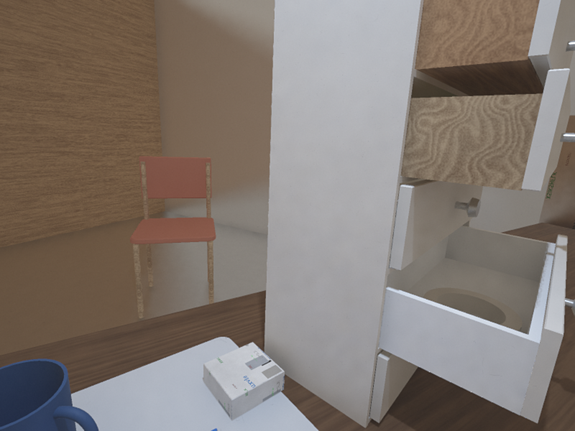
Operator: Does the box near (243,379) lie beyond 290 mm of the camera? True or false?
Robot: True
Operator: Which has the lower depth value, pixel (473,256) or pixel (305,340)?
Robot: Pixel (305,340)
Operator: Between pixel (67,336) and pixel (527,232), which is further from where the shot was taken?
Robot: Pixel (67,336)
Operator: How far off is pixel (116,314) from whoever took this picture? A rough figure will do.
Robot: 1793 mm
Operator: If I drew a straight line from the box near (243,379) to pixel (67,336), how long would it be? A rough figure will do.
Robot: 1629 mm
